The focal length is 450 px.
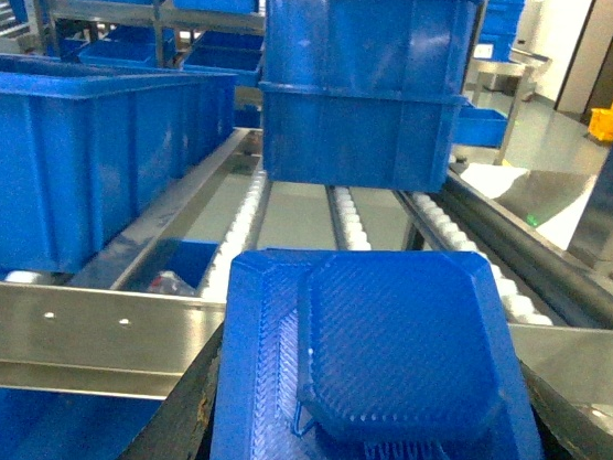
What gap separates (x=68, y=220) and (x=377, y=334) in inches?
15.32

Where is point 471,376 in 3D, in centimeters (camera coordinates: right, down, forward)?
(2.4, 2.1, 6.4)

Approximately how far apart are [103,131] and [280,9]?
0.44 meters

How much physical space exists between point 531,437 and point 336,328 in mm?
38

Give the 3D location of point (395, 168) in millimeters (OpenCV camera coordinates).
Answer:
(157, -110, 794)

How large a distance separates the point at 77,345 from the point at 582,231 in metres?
0.51

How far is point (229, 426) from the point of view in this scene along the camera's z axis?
0.07 metres

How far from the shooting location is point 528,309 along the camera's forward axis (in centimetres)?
42.3

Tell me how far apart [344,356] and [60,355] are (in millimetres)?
365

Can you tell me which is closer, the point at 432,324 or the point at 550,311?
the point at 432,324

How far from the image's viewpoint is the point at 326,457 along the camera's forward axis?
61 millimetres

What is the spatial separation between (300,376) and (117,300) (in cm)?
31.6

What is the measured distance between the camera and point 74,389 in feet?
1.16

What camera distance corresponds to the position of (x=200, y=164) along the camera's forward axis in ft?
2.53

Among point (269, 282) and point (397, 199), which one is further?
point (397, 199)

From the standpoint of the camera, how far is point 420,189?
0.81 metres

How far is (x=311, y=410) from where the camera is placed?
0.199ft

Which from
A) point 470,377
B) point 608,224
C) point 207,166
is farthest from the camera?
point 207,166

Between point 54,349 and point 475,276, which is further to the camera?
point 54,349

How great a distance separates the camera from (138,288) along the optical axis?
15.75 inches

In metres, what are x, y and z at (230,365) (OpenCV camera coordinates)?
(-0.012, 0.021, 0.069)

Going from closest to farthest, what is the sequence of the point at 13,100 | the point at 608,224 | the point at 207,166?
the point at 13,100 → the point at 608,224 → the point at 207,166

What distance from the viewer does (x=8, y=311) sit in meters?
0.34
